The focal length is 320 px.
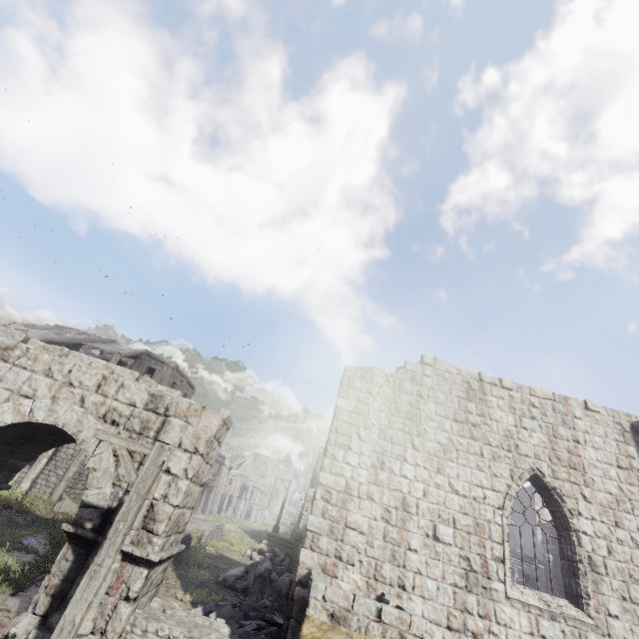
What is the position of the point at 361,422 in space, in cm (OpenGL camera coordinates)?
(127, -310, -958)

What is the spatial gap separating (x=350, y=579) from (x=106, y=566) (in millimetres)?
5301

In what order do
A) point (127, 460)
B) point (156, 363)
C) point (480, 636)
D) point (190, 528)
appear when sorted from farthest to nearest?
point (156, 363)
point (190, 528)
point (480, 636)
point (127, 460)

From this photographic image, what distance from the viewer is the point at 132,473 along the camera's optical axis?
6.39 meters

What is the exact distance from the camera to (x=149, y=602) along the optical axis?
326 inches

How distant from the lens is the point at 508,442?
392 inches

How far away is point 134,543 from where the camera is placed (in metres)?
7.39

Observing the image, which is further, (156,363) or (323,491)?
(156,363)

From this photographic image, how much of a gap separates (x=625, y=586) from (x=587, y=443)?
3527 millimetres

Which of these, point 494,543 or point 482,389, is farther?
point 482,389

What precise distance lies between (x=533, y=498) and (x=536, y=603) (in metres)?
37.6

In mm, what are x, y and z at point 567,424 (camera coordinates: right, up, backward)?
(8033, -3410, -10344)

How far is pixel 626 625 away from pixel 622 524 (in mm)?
2290

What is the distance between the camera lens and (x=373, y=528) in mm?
8453

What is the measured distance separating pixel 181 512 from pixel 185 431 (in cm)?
207

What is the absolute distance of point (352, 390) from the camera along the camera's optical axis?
1007 cm

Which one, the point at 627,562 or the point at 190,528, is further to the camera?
the point at 190,528

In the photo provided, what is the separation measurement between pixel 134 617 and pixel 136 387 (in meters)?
5.21

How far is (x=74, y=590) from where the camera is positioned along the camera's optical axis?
6.64 meters

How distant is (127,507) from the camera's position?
6.04m

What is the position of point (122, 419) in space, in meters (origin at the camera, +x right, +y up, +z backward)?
(-5.35, -2.72, -8.67)

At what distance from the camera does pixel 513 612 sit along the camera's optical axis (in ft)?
25.6

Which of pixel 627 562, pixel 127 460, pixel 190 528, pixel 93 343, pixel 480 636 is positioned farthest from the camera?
pixel 93 343
